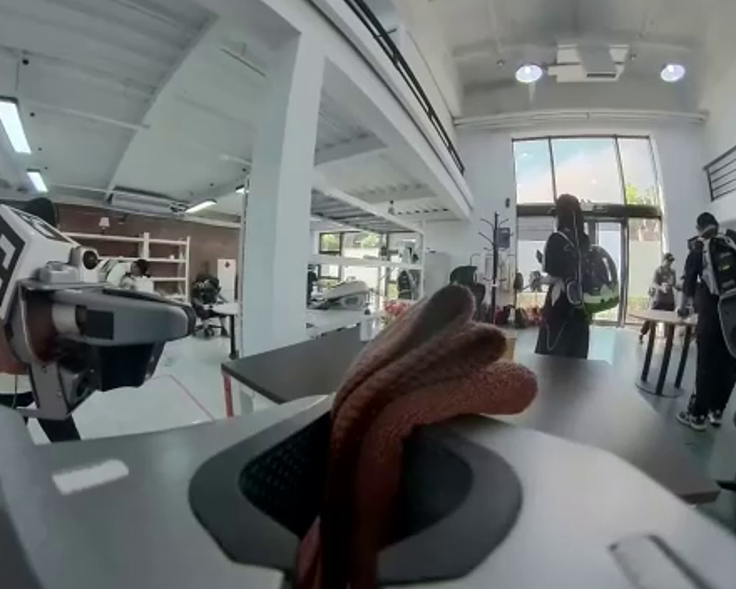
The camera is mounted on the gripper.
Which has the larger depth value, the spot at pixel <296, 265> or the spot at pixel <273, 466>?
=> spot at pixel <296, 265>
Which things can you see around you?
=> I can see tables, white shelves, a white pillar, a coat stand, ceiling lights, a railing, glass doors, and several people.
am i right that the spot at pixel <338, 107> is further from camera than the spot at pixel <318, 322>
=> yes
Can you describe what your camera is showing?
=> I see a bright, high-ceilinged indoor space with tables, shelves and a few people, some wearing large backpacks, with reddish-brown textured finger-like shapes close to the camera.
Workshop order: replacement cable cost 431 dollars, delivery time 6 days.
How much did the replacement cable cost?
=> The replacement cable cost 431 dollars.
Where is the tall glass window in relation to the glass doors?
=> Above the doors
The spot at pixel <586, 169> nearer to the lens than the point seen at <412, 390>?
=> no
